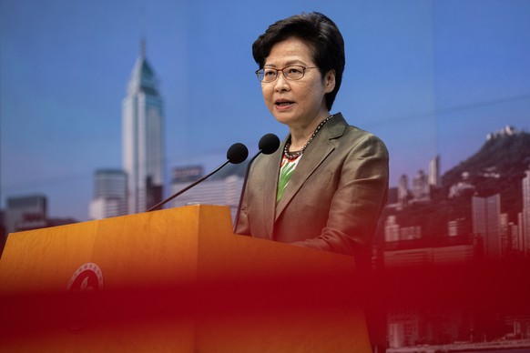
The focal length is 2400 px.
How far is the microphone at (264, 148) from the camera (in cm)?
513.3
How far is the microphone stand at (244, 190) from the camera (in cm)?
530.3
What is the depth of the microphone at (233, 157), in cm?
506.9
